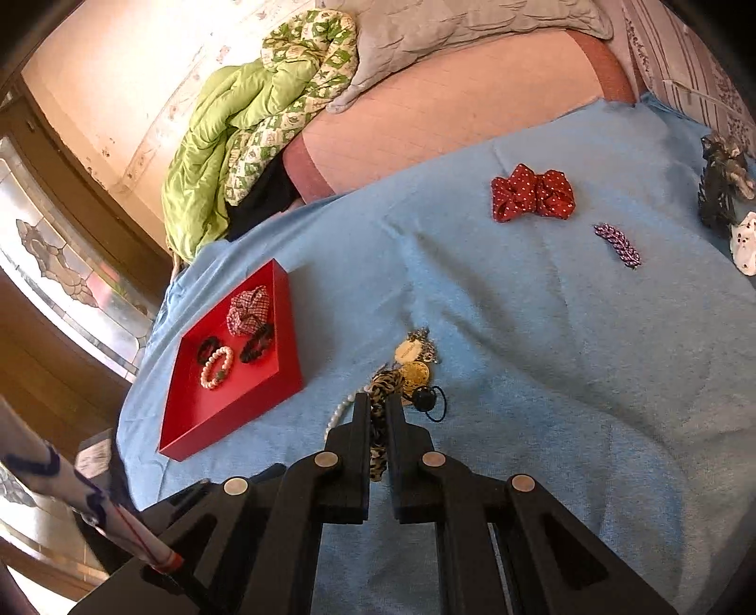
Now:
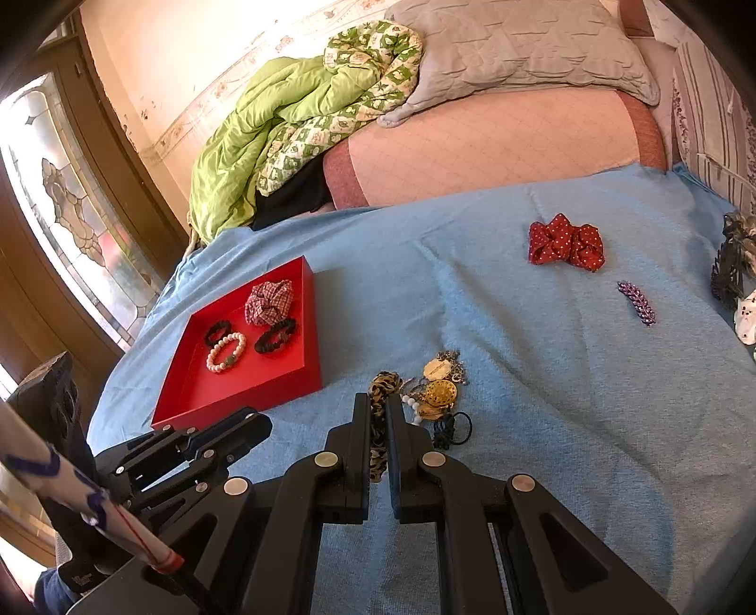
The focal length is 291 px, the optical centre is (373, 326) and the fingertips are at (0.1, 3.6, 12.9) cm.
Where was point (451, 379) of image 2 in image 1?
[422, 359]
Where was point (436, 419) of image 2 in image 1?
[410, 404]
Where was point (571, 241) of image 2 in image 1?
[535, 190]
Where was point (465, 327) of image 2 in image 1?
[432, 301]
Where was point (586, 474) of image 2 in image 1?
[575, 448]
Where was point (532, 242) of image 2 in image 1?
[495, 199]
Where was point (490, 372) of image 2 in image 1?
[461, 346]
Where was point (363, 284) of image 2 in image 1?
[332, 274]
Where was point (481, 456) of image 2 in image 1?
[459, 438]
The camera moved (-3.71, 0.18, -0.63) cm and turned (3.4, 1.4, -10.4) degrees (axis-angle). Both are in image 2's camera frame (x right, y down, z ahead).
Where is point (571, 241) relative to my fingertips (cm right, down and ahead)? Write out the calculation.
Same point in image 1: (535, 190)
Lens distortion: too large to triangulate
Depth by eye ≈ 24.2 cm
Right of the camera ≈ 20.7 cm
Down from the camera ≈ -8.9 cm
Offset = (right, down, depth) − fingertips = (20.7, -8.9, 24.2) − (0.1, 3.6, 12.9) = (20.6, -12.5, 11.3) cm
Between the fingers? no
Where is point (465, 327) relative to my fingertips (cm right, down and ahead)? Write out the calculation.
Same point in image 1: (432, 301)
Lens distortion: small
Corrected for the turn = (432, 301) rotated by (-3.4, -1.4, 10.4) degrees = (426, 329)
Disparity in x = 426 − 465 = -39 px
Pixels from centre = 426 − 373 = 53 px
Depth = (focal length × move right − pixels from centre × move ahead) ÷ disparity = (291 × (-3.71) − 53 × (-0.63)) ÷ (-39) = (-1079.61 − (-33.39)) ÷ (-39) = -1046.22 ÷ (-39) = 26.8 cm
Right of the camera ≈ 8.8 cm
Down from the camera ≈ 0.1 cm
Offset = (right, down, depth) − fingertips = (8.8, 0.1, 26.8) − (0.1, 3.6, 12.9) = (8.7, -3.5, 13.9) cm
Between the fingers? no
